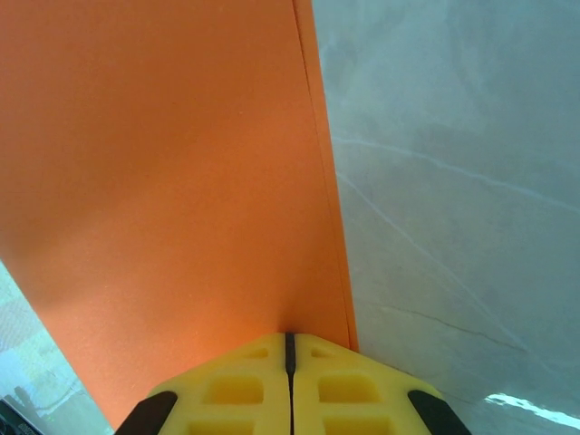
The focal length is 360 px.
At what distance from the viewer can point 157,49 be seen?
0.070 meters

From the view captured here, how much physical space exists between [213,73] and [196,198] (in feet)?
0.094

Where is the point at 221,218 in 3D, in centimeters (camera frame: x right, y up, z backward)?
(-1.5, 0.0, -8.2)

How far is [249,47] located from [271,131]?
0.015m

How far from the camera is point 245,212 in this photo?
0.256 feet

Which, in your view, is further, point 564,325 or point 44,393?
point 44,393

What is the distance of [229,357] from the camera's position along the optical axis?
7.6 centimetres

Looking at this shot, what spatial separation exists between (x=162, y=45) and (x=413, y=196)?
0.055 metres

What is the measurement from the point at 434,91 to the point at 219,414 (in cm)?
6.1

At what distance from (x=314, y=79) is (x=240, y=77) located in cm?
1.4

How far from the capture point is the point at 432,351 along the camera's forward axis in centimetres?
7.1

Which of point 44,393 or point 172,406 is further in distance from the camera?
point 44,393

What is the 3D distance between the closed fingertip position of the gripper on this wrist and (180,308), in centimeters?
3.6

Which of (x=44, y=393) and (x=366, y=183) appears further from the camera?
(x=44, y=393)

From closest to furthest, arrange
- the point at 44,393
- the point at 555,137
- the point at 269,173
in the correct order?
the point at 555,137 → the point at 269,173 → the point at 44,393

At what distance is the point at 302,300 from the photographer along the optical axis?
0.269ft

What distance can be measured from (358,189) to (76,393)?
26.3 centimetres

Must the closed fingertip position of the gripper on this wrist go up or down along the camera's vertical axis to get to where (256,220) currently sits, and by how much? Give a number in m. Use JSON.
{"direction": "up", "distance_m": 0.035}

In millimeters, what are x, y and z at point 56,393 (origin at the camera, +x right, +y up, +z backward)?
(-176, -134, -271)

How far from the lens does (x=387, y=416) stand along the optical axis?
5.7 cm

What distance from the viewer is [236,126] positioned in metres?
0.069

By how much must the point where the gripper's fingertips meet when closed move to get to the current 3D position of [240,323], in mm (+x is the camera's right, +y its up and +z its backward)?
(-14, 7, -3)

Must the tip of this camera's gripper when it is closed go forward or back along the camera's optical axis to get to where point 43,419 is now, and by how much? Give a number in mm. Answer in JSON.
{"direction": "forward", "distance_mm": 261}

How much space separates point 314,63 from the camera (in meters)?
0.059

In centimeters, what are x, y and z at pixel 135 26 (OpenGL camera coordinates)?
(-3.0, 3.8, -7.0)

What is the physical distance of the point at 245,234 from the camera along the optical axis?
8.1 centimetres

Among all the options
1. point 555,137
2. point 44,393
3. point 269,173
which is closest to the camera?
point 555,137
